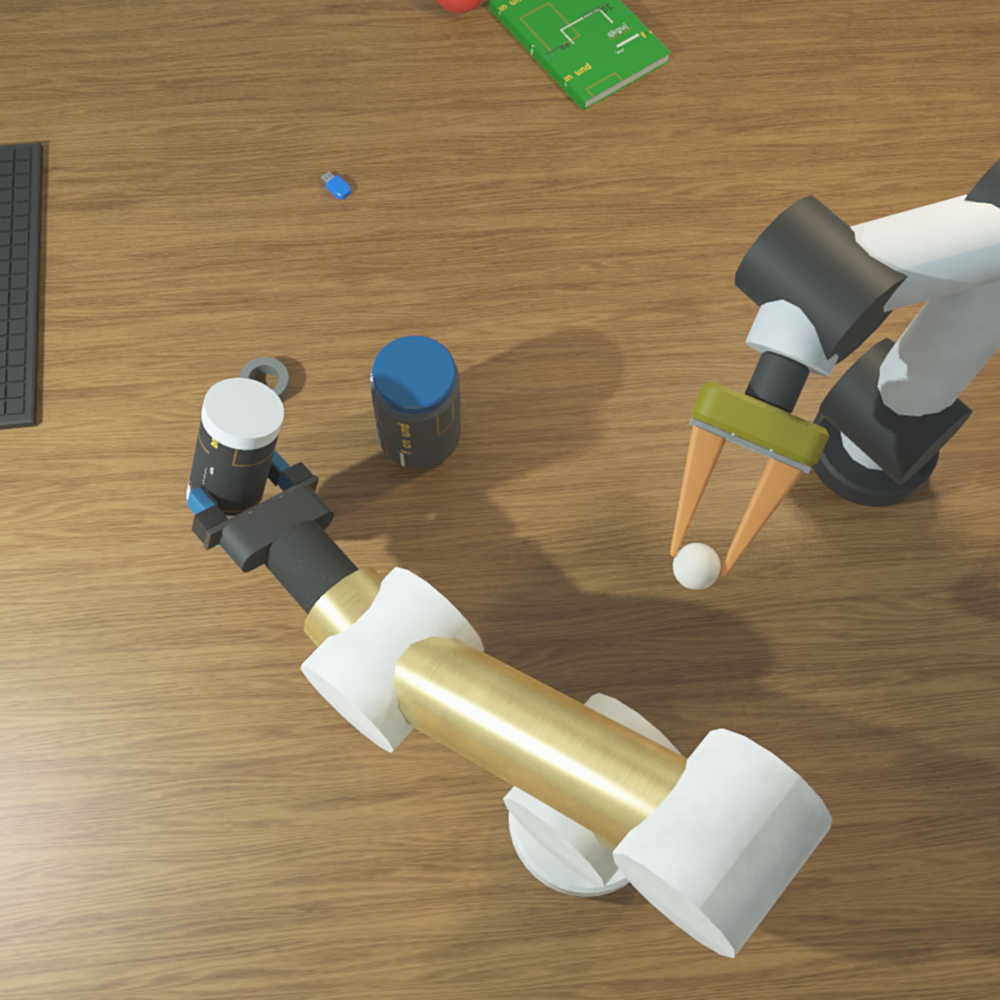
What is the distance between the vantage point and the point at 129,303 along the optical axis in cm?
140.0

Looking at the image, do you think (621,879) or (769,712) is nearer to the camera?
(621,879)

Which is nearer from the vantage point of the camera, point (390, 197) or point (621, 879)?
point (621, 879)

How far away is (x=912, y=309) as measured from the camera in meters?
1.417

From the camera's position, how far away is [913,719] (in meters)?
1.233

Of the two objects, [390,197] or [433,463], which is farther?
[390,197]

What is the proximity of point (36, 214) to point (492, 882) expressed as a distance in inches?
34.30

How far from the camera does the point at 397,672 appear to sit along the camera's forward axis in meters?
1.038

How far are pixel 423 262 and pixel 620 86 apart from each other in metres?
0.336

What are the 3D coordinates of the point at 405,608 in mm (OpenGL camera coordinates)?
(-77, -89, -1057)

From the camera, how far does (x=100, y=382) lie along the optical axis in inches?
53.58

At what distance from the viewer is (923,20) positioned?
158.3 cm

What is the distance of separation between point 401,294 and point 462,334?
84mm

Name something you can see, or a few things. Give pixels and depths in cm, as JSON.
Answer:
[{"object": "bottle", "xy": [236, 443], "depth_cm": 107.8}, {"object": "book", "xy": [584, 43], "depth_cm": 153.9}]

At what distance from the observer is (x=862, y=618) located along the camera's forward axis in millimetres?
1273

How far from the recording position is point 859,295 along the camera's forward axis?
40.37 inches

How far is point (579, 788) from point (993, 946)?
0.481 m

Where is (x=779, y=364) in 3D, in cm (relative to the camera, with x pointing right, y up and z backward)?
(23.1, 11.2, -106.9)
